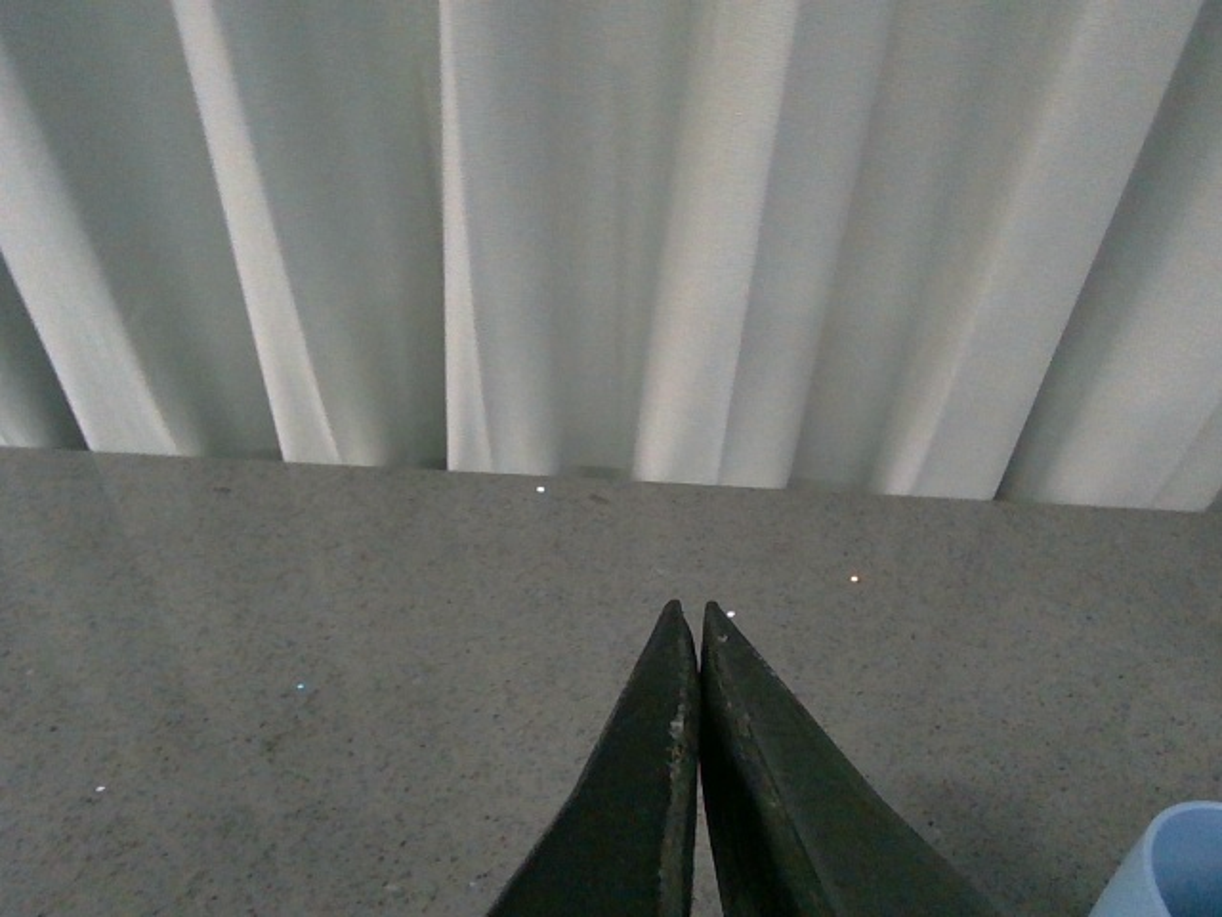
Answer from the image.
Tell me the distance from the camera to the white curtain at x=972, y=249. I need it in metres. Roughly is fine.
about 0.48 meters

